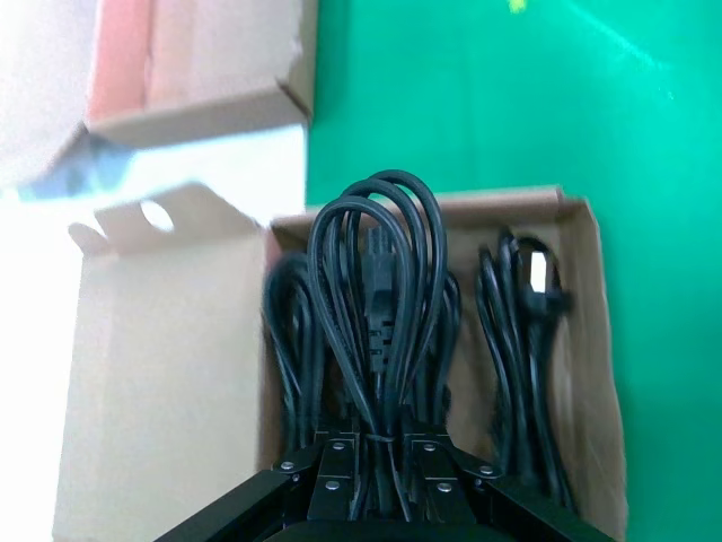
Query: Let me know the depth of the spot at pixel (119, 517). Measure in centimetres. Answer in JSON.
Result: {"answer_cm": 31}
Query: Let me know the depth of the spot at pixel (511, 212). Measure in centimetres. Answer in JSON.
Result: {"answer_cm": 25}
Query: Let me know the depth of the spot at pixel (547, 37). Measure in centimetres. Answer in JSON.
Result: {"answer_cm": 29}
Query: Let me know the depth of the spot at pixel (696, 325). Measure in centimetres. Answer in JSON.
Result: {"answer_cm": 24}
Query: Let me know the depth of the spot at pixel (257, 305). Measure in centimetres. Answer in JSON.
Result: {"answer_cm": 28}
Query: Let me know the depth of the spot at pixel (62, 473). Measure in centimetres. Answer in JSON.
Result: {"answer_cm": 34}
